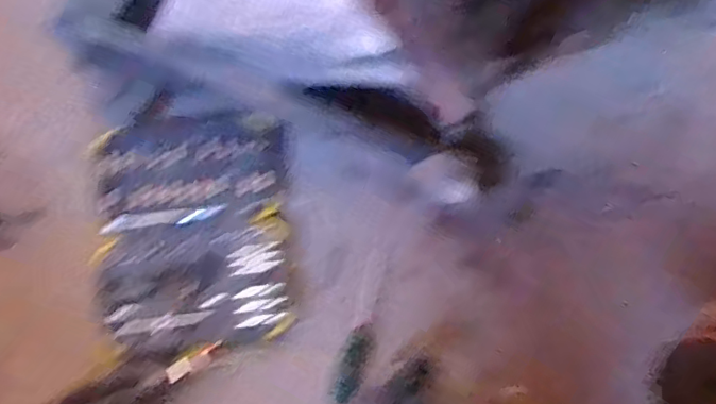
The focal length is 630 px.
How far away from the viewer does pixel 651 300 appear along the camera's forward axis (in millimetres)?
821

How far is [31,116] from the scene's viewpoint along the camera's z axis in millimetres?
916

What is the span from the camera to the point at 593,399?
783 millimetres

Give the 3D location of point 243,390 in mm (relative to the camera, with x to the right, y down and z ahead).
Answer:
(-144, 238, 792)

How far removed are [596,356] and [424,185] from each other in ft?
1.02

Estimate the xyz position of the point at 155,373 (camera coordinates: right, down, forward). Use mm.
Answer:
(-252, 214, 782)

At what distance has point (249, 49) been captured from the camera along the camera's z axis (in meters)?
0.75

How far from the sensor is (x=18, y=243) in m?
0.86

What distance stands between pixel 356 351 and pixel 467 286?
17.2 centimetres

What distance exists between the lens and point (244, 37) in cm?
73.3

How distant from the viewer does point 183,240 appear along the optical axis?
844 mm

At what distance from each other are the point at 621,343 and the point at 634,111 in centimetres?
33.4

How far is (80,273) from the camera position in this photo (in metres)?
0.83

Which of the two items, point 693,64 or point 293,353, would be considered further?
point 693,64

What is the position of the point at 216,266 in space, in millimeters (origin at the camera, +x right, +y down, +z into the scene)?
(-188, 85, 830)

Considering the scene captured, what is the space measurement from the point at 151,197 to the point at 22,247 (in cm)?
19.1

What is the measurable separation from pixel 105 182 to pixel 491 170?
53.0cm

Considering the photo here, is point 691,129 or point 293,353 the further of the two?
point 691,129

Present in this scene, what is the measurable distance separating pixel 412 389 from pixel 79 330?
0.43 metres

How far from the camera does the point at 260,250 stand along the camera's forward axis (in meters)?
0.84
